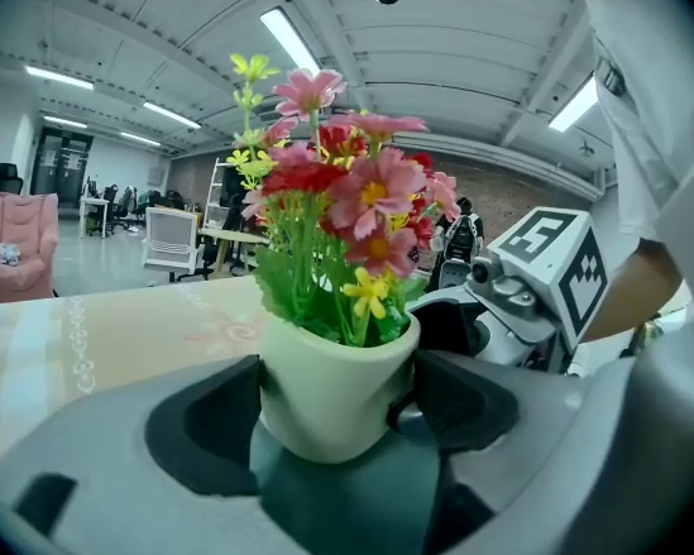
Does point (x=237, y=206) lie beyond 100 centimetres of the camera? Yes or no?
Yes.

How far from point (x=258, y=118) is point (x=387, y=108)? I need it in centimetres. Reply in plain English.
The estimated distance from point (x=258, y=118) to point (x=387, y=108) is 210.0 centimetres.

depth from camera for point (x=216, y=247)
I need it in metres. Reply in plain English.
From the viewpoint of this photo, point (x=216, y=247) is 1.851 metres away.

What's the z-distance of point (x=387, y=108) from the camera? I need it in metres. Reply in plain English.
From the lens, point (x=387, y=108) is about 2.075 metres away.

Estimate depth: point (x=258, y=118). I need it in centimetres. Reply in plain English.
The camera is separated from point (x=258, y=118) by 236.7 centimetres.

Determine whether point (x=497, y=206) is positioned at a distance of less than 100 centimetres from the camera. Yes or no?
No.

